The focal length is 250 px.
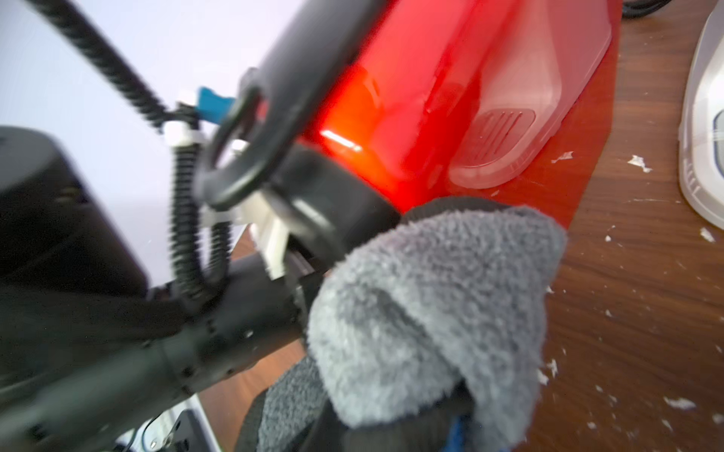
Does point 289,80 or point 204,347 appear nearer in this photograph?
point 289,80

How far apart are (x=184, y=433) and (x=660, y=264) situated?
1.633 feet

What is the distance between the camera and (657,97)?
0.199m

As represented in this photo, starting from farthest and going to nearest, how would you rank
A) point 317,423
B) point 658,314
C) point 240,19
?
point 240,19 → point 658,314 → point 317,423

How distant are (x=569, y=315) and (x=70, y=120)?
0.585m

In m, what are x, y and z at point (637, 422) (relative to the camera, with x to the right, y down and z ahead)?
(0.149, 0.102, 0.141)

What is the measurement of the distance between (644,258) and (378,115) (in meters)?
0.210

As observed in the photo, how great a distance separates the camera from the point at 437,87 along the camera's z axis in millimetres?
68

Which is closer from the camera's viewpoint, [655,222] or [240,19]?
[655,222]

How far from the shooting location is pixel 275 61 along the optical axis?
66 mm

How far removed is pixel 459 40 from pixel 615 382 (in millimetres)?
200

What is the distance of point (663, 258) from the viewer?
0.161 metres

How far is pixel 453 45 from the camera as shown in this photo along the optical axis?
0.067 meters

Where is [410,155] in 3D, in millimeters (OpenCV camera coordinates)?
(11, -18, 69)

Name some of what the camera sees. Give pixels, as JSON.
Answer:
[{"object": "grey fluffy cloth", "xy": [431, 313]}]

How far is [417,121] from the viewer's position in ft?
0.222

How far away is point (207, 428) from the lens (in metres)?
0.318

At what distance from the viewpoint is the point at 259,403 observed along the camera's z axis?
7.9 centimetres
